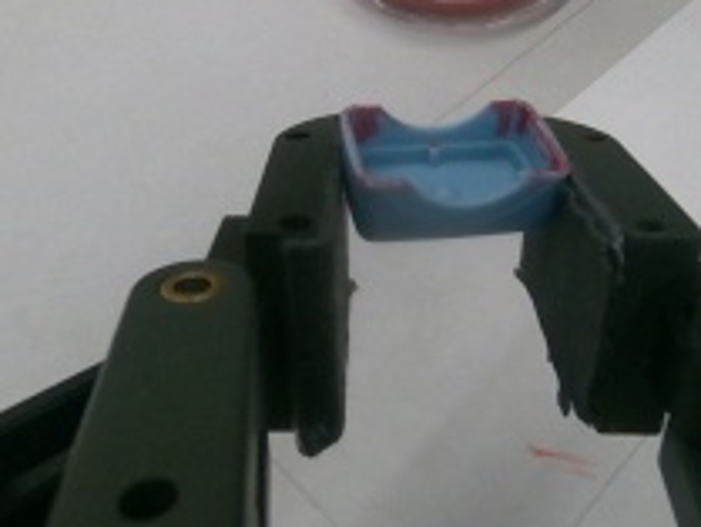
depth to pixel column 236, row 407: 6 centimetres
pixel column 256, row 451 camera range: 6 centimetres
pixel column 233, row 317 z-depth: 7 centimetres
pixel column 253, row 357 depth value: 7 centimetres
pixel column 296, row 21 camera range: 23 centimetres
pixel column 390, row 41 camera range: 22 centimetres
pixel column 424, row 464 depth estimate: 15 centimetres
